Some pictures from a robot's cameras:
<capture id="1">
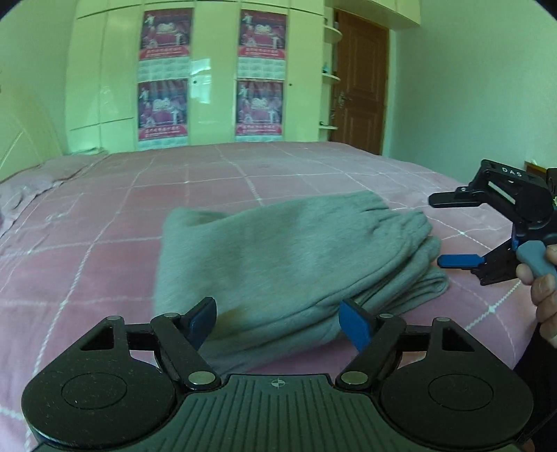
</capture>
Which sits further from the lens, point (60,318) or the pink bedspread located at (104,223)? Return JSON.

{"value": "pink bedspread located at (104,223)"}

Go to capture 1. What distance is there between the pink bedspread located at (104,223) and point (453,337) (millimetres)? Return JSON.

{"value_mm": 531}

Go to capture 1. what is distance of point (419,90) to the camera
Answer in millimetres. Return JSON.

{"value_mm": 2201}

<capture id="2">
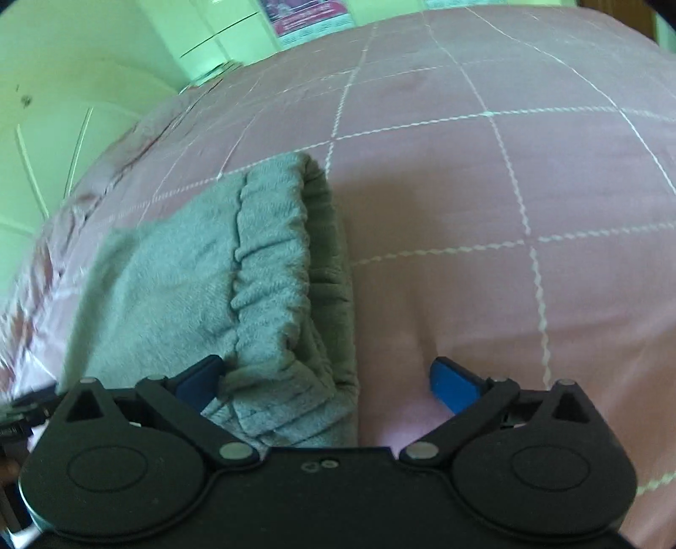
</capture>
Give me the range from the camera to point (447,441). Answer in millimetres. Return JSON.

{"value_mm": 61}

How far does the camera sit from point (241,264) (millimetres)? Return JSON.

{"value_mm": 155}

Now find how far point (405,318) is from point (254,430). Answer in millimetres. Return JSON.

{"value_mm": 105}

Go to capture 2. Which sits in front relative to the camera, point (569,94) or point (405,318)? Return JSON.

{"value": "point (405,318)"}

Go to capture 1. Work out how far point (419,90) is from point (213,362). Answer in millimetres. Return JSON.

{"value_mm": 3109}

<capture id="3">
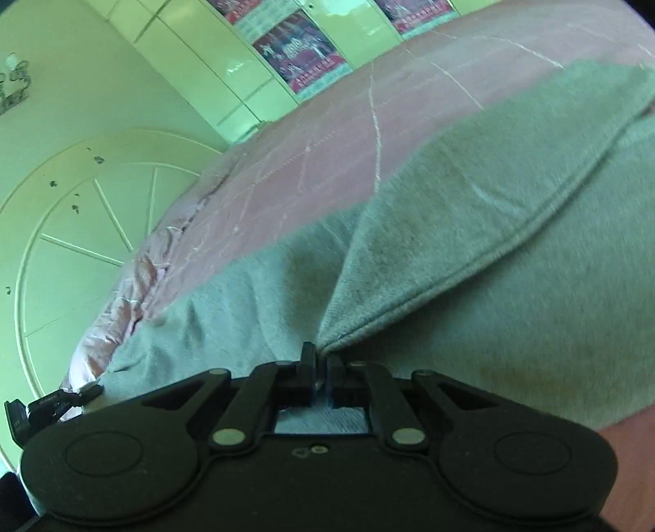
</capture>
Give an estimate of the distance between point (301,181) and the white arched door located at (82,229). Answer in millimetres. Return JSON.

{"value_mm": 977}

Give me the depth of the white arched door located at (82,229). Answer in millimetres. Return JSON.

{"value_mm": 892}

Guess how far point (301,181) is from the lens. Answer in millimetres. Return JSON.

{"value_mm": 480}

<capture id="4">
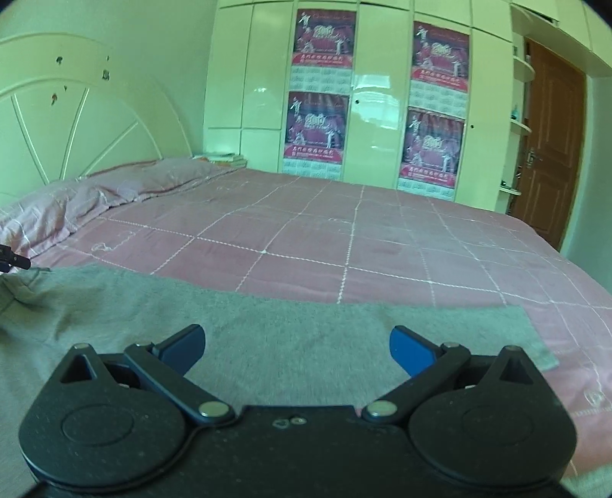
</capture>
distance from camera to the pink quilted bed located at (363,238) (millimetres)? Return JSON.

{"value_mm": 618}

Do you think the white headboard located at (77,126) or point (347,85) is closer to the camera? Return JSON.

{"value": "white headboard located at (77,126)"}

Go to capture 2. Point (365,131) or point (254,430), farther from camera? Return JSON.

{"value": "point (365,131)"}

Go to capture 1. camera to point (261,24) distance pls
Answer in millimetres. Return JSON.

{"value_mm": 1480}

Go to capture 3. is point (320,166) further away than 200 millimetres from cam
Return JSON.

{"value": true}

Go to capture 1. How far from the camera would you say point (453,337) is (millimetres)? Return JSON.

{"value_mm": 77}

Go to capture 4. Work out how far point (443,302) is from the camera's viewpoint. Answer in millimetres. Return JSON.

{"value_mm": 410}

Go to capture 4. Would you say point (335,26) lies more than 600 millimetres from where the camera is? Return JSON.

{"value": true}

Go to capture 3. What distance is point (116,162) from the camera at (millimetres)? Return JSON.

{"value_mm": 1088}

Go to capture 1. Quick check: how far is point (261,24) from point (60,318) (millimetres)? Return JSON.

{"value_mm": 2169}

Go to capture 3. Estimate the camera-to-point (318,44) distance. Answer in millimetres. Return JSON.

{"value_mm": 1389}

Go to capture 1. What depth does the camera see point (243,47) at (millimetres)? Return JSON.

{"value_mm": 1544}

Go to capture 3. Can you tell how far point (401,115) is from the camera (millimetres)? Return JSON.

{"value_mm": 403}

